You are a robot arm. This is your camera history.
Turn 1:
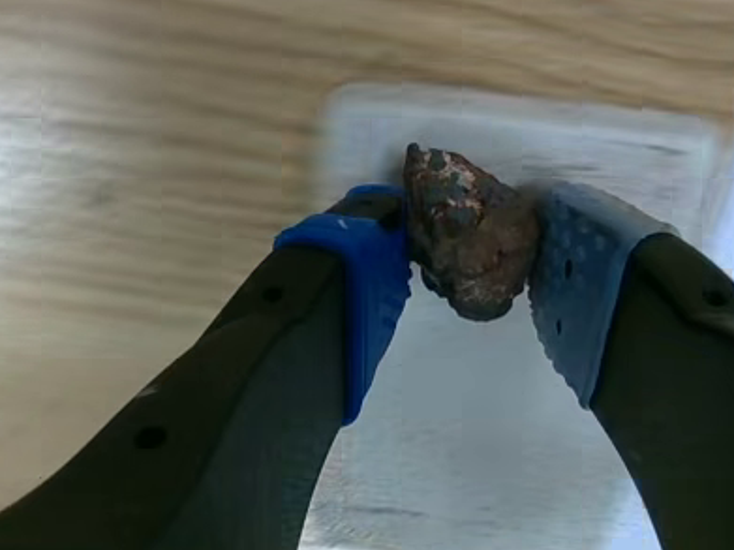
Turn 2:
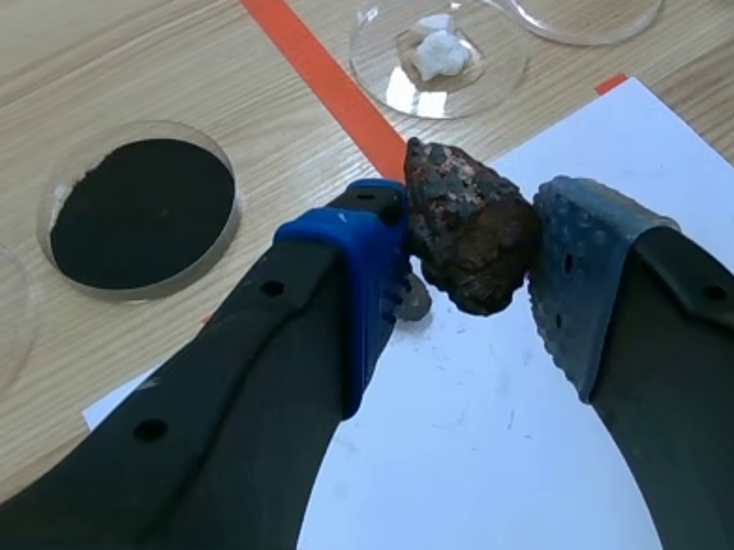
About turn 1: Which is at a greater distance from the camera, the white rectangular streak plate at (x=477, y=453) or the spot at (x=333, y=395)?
white rectangular streak plate at (x=477, y=453)

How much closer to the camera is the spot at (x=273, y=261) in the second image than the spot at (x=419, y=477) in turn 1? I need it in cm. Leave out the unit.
3.6

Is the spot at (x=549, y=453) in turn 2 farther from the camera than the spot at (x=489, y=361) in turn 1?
Yes

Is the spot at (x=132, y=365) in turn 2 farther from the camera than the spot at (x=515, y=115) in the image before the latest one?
Yes

